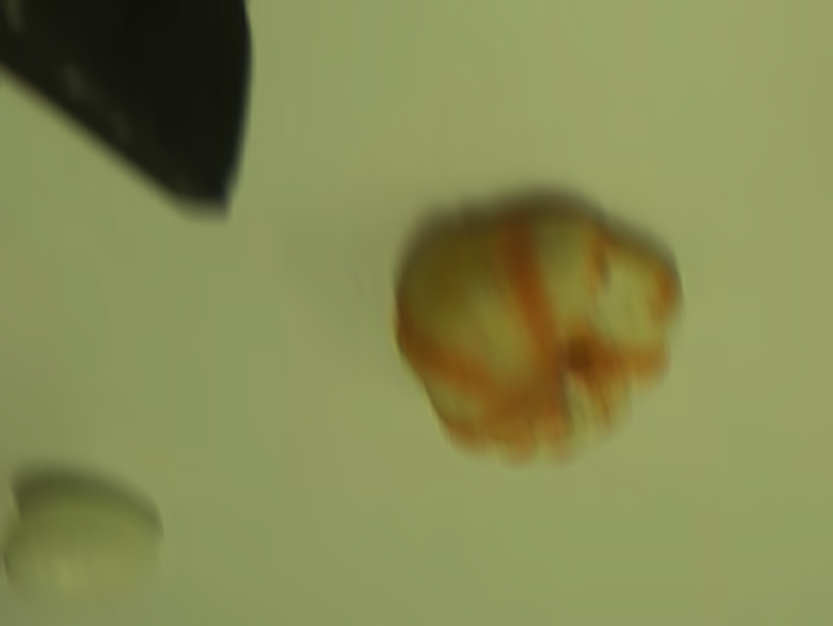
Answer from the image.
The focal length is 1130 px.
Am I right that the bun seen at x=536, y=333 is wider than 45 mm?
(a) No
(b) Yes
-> (b) Yes
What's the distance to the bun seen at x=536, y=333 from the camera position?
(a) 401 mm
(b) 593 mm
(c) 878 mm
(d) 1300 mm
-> (a) 401 mm
